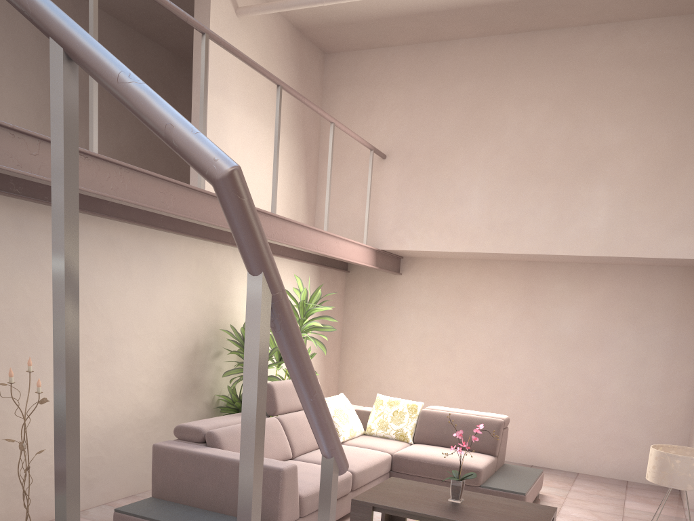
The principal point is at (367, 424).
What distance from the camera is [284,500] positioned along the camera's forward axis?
3.67 meters

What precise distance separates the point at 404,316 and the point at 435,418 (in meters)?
2.07

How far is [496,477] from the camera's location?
5311mm

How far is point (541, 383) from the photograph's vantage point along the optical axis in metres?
6.81

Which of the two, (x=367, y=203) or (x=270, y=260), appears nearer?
(x=270, y=260)

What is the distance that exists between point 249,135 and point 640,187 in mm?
3598

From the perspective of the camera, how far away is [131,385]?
4.62 m

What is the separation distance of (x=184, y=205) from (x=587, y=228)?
12.4 feet

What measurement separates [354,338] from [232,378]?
2.29 metres

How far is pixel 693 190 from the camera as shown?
5.41 m

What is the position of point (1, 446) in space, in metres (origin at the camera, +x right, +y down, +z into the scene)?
(-2.23, 0.13, 3.74)

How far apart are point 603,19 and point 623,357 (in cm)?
310

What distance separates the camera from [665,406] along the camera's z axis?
20.8 ft

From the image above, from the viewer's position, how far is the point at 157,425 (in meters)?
4.94

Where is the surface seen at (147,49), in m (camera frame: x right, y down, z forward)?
(-2.36, -4.03, 6.59)

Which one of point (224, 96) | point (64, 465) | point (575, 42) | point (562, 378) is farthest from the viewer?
point (562, 378)

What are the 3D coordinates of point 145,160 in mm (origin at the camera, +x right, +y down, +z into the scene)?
(-2455, -2915, 6779)

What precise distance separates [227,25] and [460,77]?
2294 mm

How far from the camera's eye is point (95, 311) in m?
4.23

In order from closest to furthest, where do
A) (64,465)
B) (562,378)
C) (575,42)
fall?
(64,465) → (575,42) → (562,378)

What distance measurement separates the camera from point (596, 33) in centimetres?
556

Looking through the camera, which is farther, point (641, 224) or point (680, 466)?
point (641, 224)
